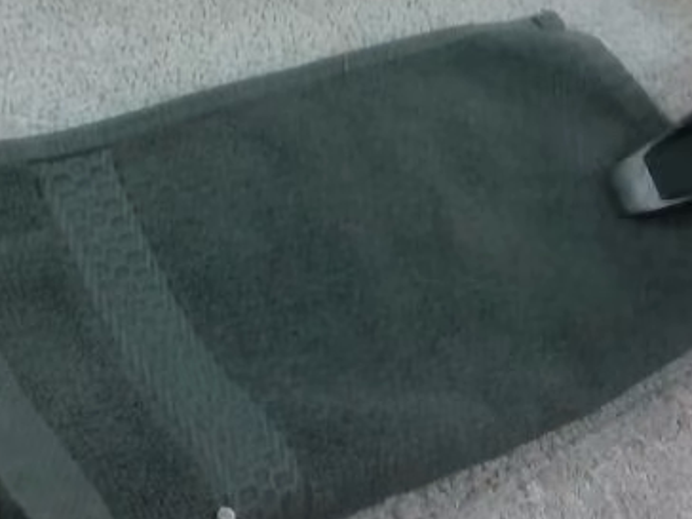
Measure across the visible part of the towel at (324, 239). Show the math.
Physical span ≈ 14.6 cm
Edge pixels: (257, 79), (426, 482)
Span in the image = √((426 - 257)² + (482 - 79)²) = 437 px
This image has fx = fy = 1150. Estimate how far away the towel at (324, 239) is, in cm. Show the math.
Depth = focal length × physical span / span in the image = 1150 × 14.6 / 437 = 38.4 cm
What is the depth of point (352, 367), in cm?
36.2
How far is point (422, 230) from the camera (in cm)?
39.7
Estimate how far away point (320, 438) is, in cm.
34.8
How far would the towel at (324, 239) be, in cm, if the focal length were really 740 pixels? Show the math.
Depth = focal length × physical span / span in the image = 740 × 14.6 / 437 = 24.7 cm
